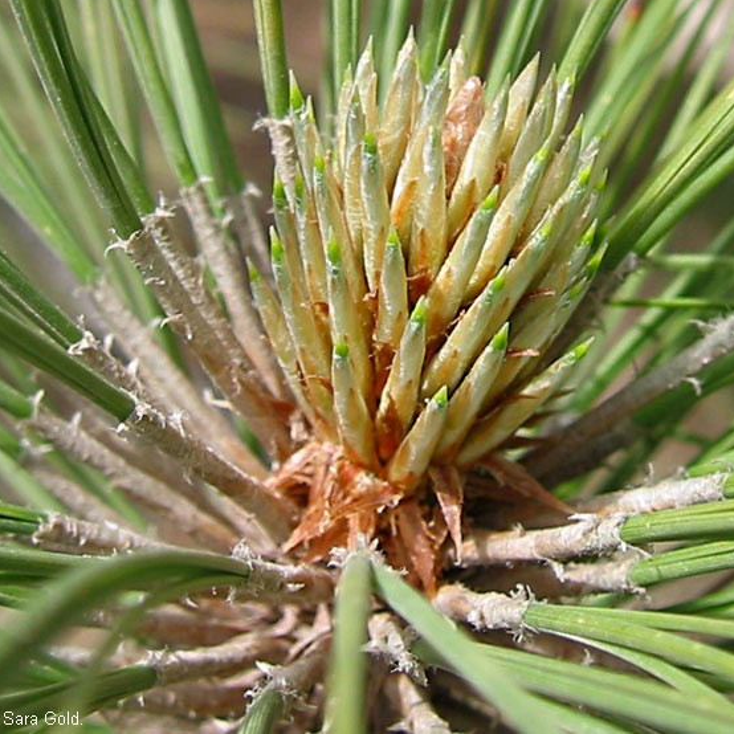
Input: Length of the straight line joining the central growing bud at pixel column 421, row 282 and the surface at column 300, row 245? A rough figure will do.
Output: 1 cm
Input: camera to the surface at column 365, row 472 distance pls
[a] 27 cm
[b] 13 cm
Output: [b] 13 cm
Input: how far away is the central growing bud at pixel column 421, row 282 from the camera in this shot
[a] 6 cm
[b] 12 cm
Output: [b] 12 cm
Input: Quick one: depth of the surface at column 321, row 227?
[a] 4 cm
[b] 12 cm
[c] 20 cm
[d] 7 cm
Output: [b] 12 cm
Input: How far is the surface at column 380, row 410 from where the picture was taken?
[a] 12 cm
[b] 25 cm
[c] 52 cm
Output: [a] 12 cm
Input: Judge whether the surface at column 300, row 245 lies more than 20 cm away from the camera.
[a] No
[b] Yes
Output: [a] No
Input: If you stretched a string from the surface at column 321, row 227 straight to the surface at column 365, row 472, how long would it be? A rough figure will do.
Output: 2 cm
